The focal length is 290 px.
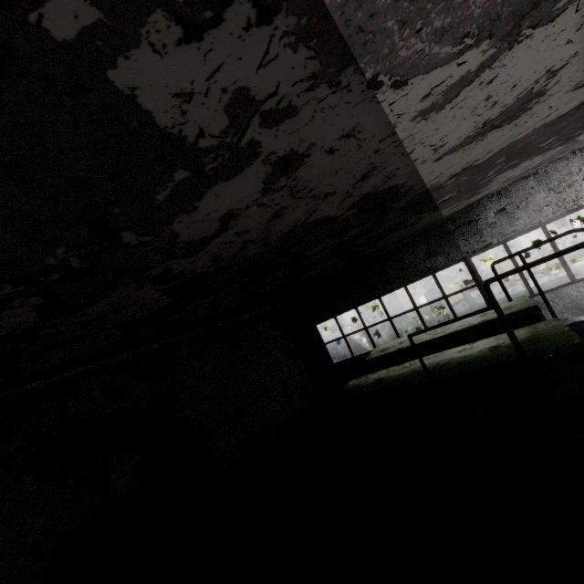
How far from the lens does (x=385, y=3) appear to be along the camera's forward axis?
4.99ft

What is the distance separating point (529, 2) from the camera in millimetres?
1999

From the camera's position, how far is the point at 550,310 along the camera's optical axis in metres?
10.0

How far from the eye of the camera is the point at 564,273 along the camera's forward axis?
957 inches

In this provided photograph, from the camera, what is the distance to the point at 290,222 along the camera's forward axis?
162 inches

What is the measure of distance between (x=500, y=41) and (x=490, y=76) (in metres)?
0.49

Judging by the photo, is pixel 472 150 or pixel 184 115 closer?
pixel 184 115

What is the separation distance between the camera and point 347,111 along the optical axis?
2.26m

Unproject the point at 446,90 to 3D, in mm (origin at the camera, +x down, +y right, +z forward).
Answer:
(-1803, 1386, 2617)

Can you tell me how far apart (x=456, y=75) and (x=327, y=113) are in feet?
4.12

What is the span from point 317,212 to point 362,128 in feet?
5.50

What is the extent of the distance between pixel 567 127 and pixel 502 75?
523cm

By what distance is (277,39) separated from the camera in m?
1.45

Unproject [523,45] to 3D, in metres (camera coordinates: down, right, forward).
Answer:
(-2.08, 1.95, 2.46)

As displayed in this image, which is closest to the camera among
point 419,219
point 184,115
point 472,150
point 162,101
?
point 162,101

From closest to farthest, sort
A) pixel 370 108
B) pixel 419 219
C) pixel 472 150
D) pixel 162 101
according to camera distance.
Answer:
1. pixel 162 101
2. pixel 370 108
3. pixel 472 150
4. pixel 419 219

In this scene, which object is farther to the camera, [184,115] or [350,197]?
[350,197]

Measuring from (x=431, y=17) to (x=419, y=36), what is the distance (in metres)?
0.10

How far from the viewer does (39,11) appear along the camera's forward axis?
0.98 m

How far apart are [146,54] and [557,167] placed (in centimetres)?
1411

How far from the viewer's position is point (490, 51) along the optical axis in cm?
234

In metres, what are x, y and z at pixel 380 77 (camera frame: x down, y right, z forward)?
(-1.51, 0.63, 2.05)
